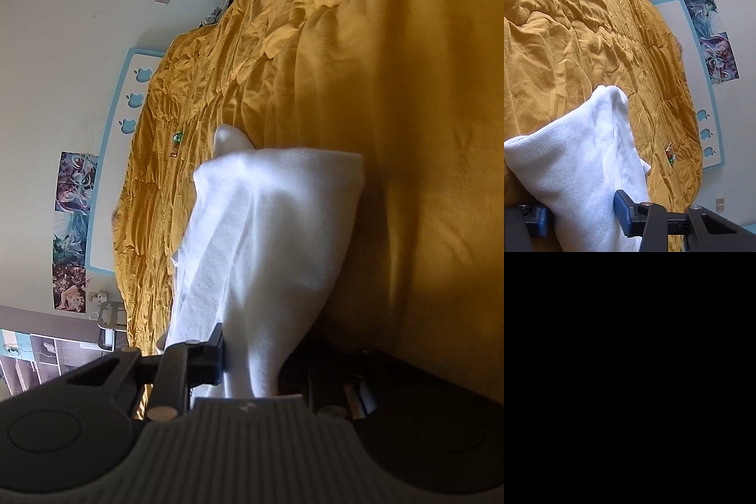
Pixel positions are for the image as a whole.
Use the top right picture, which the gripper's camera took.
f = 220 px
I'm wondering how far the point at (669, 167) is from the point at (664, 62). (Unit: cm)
Somewhere around 69.4 cm.
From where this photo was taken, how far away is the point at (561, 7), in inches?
10.2 in, roughly.
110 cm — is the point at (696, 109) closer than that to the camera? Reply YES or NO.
NO
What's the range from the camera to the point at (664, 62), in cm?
It's 142.8 cm away.
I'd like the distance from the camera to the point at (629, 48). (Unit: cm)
71.2 cm or so.
